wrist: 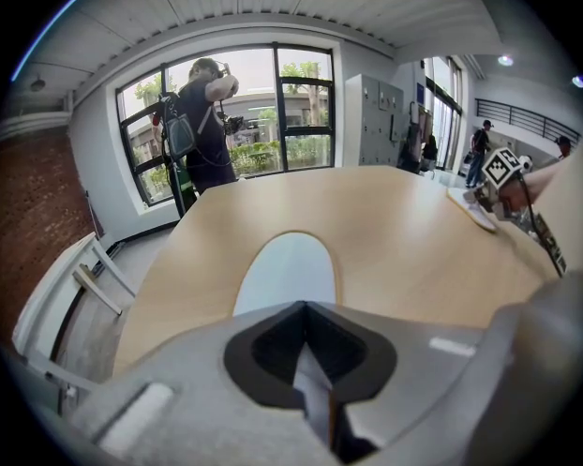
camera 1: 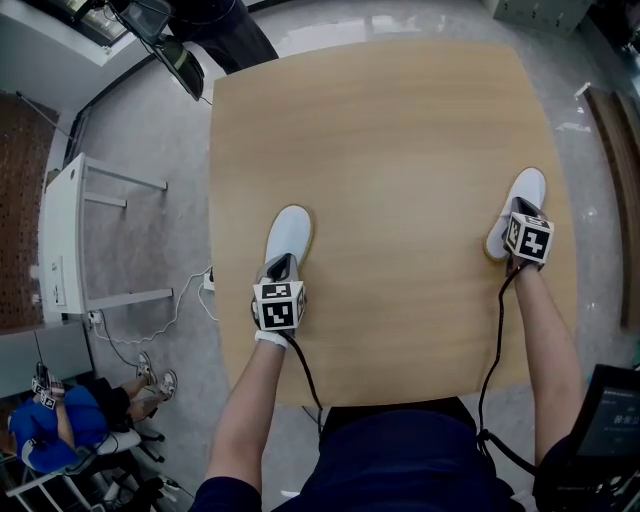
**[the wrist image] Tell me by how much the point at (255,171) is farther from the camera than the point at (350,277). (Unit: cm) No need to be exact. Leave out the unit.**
192

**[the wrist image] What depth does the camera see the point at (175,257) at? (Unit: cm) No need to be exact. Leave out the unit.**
20

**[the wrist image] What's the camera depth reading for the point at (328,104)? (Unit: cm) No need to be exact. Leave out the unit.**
168

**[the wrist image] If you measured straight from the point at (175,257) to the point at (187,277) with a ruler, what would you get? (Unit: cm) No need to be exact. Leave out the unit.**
7

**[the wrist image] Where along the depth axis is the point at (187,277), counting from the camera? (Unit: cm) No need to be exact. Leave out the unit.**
16

